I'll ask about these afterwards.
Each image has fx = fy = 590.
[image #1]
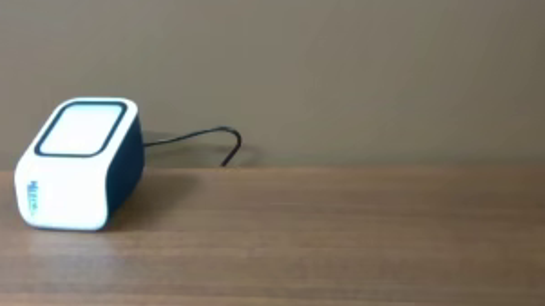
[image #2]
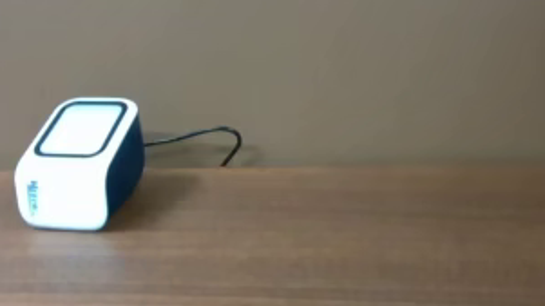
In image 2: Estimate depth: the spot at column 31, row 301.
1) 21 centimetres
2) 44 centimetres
2)

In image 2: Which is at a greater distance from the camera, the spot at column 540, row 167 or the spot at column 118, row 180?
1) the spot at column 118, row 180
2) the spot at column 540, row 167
2)

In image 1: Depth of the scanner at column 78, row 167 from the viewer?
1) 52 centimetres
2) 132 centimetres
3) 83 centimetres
1)

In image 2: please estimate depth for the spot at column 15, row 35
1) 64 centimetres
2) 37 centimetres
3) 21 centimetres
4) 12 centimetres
1)

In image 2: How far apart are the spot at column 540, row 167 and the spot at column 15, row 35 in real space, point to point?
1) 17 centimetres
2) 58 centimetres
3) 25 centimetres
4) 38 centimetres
2)

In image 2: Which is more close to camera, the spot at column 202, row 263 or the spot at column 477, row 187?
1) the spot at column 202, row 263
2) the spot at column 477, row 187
1)

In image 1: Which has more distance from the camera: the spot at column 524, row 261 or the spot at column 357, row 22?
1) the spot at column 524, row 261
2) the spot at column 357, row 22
2)

